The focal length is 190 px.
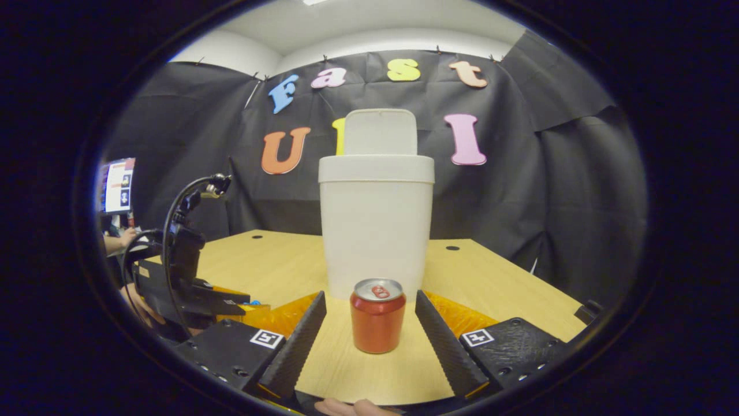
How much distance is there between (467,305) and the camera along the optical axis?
28.4cm

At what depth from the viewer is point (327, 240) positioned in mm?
311

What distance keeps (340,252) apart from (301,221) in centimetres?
64.3

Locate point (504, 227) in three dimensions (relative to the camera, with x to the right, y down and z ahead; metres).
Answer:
(0.627, 0.075, 0.700)

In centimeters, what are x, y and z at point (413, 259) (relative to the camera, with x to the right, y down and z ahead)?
(7.2, 8.9, 30.0)

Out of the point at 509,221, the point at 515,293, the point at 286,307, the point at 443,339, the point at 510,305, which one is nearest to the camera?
the point at 443,339

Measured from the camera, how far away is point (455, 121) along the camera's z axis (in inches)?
27.53

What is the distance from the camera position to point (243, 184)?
90.6cm

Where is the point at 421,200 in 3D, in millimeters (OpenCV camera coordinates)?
(80, -24, 285)

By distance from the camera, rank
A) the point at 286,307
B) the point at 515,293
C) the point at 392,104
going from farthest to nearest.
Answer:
the point at 392,104 > the point at 515,293 > the point at 286,307

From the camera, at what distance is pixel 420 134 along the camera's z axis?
29.96 inches

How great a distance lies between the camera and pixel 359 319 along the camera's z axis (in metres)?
0.171

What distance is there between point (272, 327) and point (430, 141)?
87.4 cm

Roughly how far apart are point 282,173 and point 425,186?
2.763ft

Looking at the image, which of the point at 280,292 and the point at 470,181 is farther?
the point at 470,181

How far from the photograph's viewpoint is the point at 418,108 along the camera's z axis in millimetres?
757

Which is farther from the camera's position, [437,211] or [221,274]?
[437,211]

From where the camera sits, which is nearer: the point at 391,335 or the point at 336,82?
the point at 391,335

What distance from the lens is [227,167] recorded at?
88.1cm

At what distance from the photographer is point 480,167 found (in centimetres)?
69.8

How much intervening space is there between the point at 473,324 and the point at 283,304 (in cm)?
33.9

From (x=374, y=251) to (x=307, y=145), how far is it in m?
0.806

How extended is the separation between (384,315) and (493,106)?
1076mm
